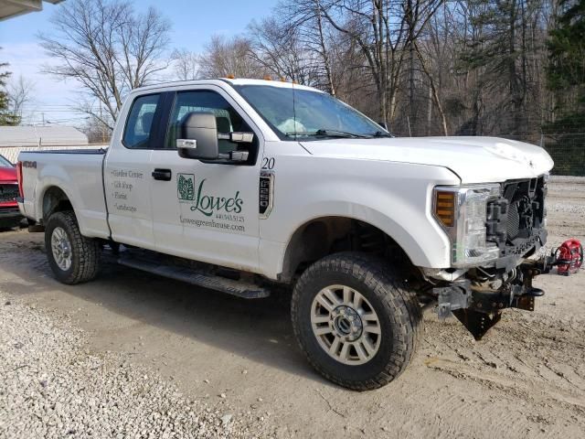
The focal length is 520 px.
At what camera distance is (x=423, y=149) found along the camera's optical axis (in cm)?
327

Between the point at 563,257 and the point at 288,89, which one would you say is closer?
the point at 563,257

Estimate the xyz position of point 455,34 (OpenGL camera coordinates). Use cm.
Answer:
(990, 1123, -3142)

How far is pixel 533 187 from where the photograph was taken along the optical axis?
12.3ft

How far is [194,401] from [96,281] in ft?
11.4

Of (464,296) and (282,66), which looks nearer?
(464,296)

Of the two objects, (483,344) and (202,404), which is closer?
(202,404)

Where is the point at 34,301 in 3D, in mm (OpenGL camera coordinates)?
(-2807, -889, -5629)

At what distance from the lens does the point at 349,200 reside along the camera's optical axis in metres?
3.32

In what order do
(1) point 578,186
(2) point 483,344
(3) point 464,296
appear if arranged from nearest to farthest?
(3) point 464,296 → (2) point 483,344 → (1) point 578,186

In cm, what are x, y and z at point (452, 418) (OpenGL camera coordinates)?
(97, -120, -314)

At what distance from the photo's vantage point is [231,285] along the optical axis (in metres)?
4.23

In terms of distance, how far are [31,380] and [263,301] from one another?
2.37 m

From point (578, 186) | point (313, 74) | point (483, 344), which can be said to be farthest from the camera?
point (313, 74)

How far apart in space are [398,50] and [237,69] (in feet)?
33.9

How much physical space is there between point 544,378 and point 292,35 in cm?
2400

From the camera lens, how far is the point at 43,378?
12.2 feet

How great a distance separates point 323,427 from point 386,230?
48.7 inches

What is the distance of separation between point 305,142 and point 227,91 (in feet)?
3.25

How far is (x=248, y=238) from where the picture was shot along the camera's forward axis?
3.98 metres

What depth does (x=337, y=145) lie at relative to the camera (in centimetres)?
356

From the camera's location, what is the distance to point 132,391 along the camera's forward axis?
3523 mm

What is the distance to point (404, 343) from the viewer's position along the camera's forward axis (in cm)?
322
